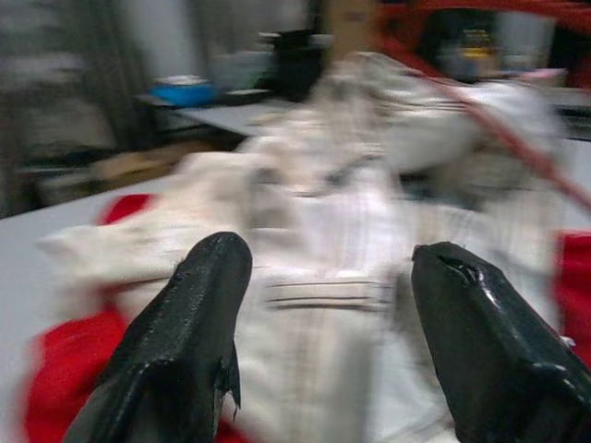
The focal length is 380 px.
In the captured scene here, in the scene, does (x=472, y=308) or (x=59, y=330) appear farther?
(x=59, y=330)

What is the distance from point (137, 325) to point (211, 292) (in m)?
0.014

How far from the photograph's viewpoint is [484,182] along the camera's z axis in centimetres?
27.4

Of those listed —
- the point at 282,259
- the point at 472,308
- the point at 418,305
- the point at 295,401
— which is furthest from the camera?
the point at 282,259

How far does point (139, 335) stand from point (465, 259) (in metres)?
0.066

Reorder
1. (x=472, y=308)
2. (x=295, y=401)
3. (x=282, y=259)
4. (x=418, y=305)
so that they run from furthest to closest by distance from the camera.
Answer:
(x=282, y=259) → (x=295, y=401) → (x=418, y=305) → (x=472, y=308)

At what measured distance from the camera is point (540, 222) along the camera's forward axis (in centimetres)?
25.7

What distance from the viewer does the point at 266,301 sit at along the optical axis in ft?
0.559

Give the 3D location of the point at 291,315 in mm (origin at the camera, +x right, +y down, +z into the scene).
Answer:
(-3, 39, 160)

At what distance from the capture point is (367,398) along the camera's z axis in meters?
0.141

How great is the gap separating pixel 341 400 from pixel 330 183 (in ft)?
0.550

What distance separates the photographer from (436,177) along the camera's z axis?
289 millimetres

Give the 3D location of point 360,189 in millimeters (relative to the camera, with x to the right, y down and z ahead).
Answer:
(43, -23, 260)

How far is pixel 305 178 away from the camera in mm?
289

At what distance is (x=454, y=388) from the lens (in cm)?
7.4

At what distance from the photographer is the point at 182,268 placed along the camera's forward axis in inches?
3.10

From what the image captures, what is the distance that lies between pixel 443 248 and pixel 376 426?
0.112m

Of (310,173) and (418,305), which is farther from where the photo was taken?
(310,173)

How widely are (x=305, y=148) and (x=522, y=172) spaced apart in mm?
159

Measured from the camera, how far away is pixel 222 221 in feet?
0.874

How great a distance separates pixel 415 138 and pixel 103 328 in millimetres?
242

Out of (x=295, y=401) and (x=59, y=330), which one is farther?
(x=59, y=330)

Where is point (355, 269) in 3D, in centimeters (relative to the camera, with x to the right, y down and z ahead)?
(2.9, 2.4, 19.7)
